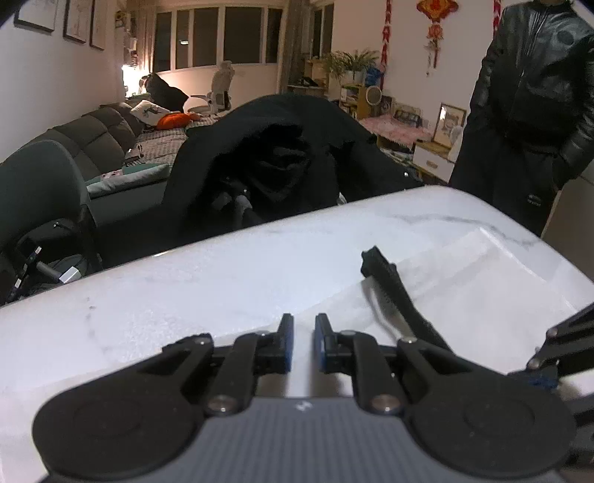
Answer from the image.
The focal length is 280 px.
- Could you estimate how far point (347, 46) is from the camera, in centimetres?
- 282.0 centimetres.
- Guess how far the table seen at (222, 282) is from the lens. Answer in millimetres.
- 193 millimetres.
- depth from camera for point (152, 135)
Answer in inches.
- 86.4 inches.
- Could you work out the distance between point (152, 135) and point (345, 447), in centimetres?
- 286.2 centimetres.
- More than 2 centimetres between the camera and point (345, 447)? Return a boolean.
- True
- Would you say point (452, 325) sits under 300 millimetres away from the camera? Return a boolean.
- True
